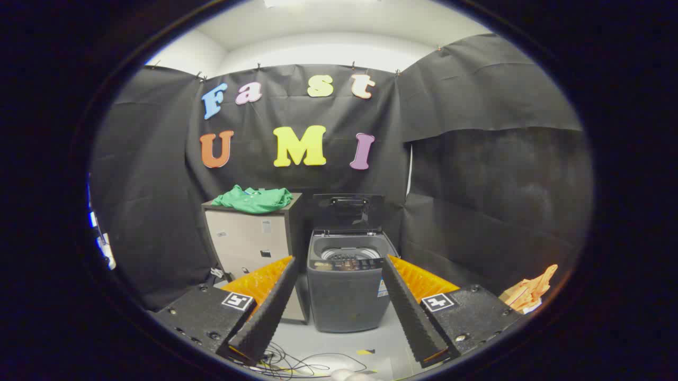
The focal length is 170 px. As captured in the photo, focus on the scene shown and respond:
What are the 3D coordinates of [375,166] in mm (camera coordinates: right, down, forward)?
(233, -213, 1220)

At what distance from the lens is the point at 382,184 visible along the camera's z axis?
1226 mm

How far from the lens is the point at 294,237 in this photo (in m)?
0.628

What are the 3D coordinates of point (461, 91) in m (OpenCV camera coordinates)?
(0.558, -0.550, 0.511)

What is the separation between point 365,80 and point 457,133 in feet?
2.838

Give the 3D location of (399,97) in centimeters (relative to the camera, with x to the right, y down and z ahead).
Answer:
(43.2, -84.9, 107.2)

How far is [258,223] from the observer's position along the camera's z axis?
0.526 meters

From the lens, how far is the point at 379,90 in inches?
43.20

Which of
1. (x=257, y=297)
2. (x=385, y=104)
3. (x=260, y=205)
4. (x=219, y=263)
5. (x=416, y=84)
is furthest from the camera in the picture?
(x=385, y=104)

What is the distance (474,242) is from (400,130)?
3.240 ft

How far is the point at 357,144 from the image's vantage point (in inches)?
46.04

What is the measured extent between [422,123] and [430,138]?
0.400ft

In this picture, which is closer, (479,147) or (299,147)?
(479,147)

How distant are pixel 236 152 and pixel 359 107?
3.186 ft

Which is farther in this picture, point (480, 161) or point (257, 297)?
point (480, 161)

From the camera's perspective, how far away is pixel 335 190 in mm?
1214

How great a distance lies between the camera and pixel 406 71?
889 millimetres

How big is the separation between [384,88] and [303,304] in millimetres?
1765

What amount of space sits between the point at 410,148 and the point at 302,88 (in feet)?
3.154

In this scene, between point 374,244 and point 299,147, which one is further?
point 299,147

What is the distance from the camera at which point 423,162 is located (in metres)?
1.032

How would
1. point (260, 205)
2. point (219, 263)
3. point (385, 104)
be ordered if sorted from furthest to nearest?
1. point (385, 104)
2. point (219, 263)
3. point (260, 205)

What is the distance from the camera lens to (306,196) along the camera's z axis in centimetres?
117.7
